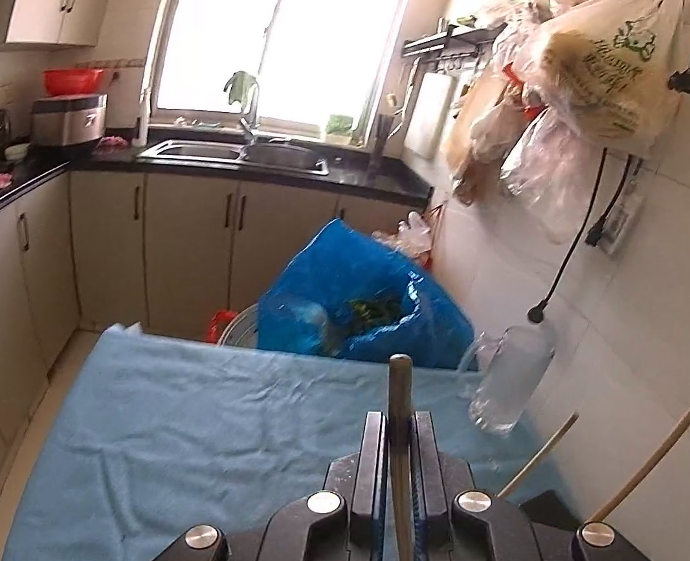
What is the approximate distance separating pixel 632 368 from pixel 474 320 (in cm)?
54.1

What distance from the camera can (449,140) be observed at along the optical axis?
113.8cm

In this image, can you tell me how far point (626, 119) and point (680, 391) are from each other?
0.404 meters

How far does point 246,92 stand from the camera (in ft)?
5.097

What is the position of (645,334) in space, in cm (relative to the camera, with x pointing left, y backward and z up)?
(-45.8, -48.1, -7.4)

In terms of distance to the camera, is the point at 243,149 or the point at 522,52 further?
the point at 243,149

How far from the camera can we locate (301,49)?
1721 millimetres

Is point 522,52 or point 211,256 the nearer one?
point 522,52

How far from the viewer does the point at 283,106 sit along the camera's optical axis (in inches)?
72.79

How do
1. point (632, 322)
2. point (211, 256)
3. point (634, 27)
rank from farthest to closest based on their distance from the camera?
point (211, 256) > point (632, 322) > point (634, 27)

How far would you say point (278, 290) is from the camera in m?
0.775

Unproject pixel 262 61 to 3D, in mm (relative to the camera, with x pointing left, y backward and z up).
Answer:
(434, -1724, 1076)

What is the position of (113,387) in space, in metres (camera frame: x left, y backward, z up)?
(0.321, -0.463, -0.134)

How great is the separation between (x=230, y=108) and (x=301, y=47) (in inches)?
18.04

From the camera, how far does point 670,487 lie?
0.362 metres

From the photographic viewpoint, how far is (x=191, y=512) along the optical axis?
342mm

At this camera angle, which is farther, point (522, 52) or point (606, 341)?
point (606, 341)

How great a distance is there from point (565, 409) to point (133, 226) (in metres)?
1.517

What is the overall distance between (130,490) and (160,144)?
1583mm

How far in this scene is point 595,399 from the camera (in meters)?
0.560

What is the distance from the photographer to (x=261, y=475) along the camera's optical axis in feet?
1.333

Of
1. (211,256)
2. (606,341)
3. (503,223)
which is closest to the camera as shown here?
(606,341)

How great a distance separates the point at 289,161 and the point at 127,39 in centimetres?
113.4
